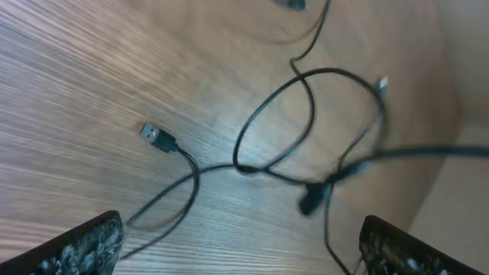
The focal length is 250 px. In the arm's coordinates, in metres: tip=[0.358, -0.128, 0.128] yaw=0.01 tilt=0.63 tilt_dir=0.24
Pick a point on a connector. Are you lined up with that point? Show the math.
Connector: at (157, 137)
Where the gripper would land if lowered vertically: (143, 133)
Gap right in the image ≈ 0.011 m
Gap up in the image ≈ -0.005 m
Image right, in the arm's axes = (cos(yaw), sin(yaw)) = (cos(0.01), sin(0.01)) = (1.000, 0.010)
Image up, in the arm's axes = (-sin(yaw), cos(yaw)) = (-0.010, 1.000)
Move = gap right × image right + gap up × image up = 0.011 × (1.000, 0.010) + (-0.005) × (-0.010, 1.000) = (0.011, -0.005) m
Target = tip + move = (0.358, -0.128) + (0.011, -0.005) = (0.369, -0.133) m
Length of the move = √(0.011² + (-0.005)²) = 0.012 m
Lined up (within 0.02 m)? 0.012 < 0.02, so yes
